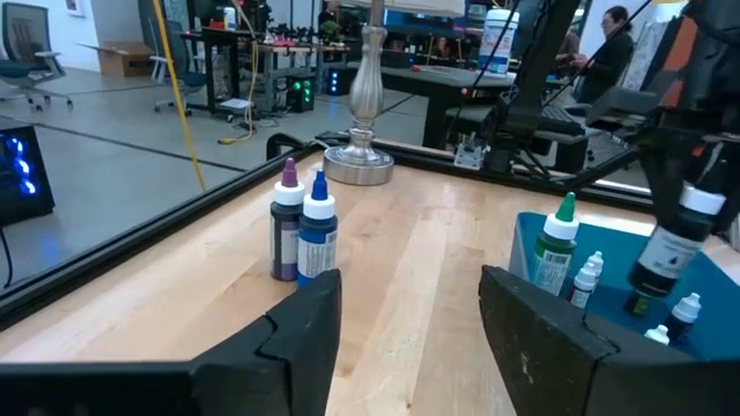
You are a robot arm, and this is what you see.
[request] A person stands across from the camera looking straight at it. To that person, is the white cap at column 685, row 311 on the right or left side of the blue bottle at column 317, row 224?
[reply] left
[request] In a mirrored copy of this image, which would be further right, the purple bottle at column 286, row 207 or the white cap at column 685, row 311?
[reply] the purple bottle
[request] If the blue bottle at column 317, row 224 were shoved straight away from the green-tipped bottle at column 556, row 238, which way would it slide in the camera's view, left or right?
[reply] left
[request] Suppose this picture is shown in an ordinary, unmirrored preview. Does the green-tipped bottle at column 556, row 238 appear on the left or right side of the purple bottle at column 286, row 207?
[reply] right
